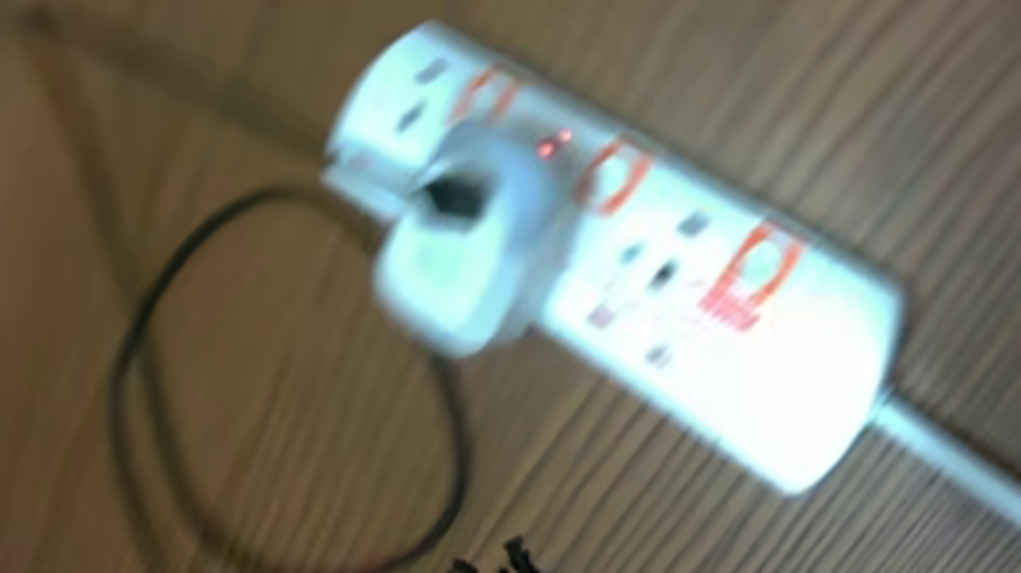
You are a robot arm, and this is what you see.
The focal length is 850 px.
To grasp the white plug @ (472, 252), what opening width is needed (mm)?
50mm

Along the viewing direction, how far away is the white plug @ (472, 252) (mm)?
254mm

Can you estimate how long the white plug @ (472, 252) is (mm)?
72mm

